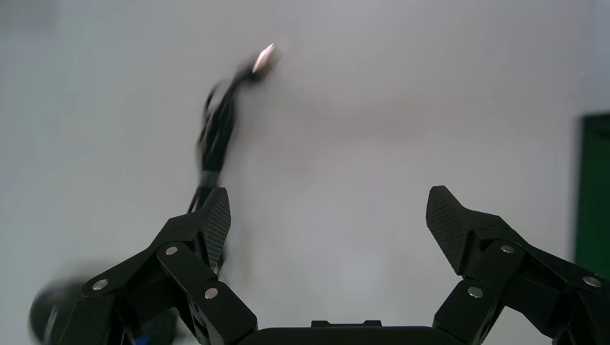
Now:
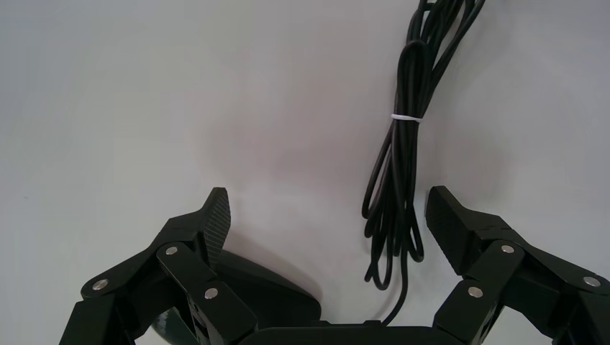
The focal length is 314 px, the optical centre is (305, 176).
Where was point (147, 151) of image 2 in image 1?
[41, 214]
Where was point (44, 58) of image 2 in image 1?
out of view
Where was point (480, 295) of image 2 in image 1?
on the gripper
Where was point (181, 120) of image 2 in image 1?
[68, 190]
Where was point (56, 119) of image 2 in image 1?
out of view
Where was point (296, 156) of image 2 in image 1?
[150, 212]
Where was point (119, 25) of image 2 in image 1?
[20, 126]
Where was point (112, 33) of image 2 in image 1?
[14, 131]
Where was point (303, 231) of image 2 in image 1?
hidden
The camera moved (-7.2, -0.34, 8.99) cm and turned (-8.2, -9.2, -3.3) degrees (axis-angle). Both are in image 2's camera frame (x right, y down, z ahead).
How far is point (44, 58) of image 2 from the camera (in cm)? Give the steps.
Match in image 1: out of view, so can't triangulate
Depth by eye ≈ 18.0 cm
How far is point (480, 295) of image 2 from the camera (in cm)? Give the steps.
Match in image 1: it moves with the camera, so can't triangulate
Depth by eye ≈ 8.2 cm
